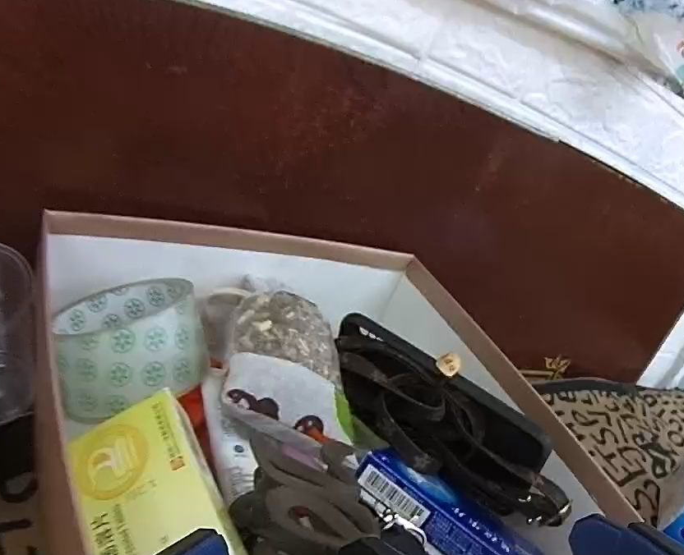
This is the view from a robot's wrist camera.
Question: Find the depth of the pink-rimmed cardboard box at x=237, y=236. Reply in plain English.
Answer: The distance between the lens and the pink-rimmed cardboard box at x=237, y=236 is 378 millimetres.

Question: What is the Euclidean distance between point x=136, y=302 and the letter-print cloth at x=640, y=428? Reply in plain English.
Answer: As the crow flies, point x=136, y=302 to the letter-print cloth at x=640, y=428 is 547 millimetres.

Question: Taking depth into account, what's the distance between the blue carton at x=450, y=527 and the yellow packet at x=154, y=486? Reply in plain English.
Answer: The direct distance between the blue carton at x=450, y=527 and the yellow packet at x=154, y=486 works out to 151 millimetres.

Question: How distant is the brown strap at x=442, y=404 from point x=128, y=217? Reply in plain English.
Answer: distance from point x=128, y=217 to the brown strap at x=442, y=404 is roughly 212 millimetres

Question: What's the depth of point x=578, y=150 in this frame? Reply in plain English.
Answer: Point x=578, y=150 is at a depth of 479 millimetres.

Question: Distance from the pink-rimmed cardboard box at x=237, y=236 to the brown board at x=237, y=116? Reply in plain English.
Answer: Measured point to point, the brown board at x=237, y=116 and the pink-rimmed cardboard box at x=237, y=236 are 74 millimetres apart.

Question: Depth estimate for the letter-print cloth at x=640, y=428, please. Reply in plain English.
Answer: The camera is separated from the letter-print cloth at x=640, y=428 by 609 millimetres.

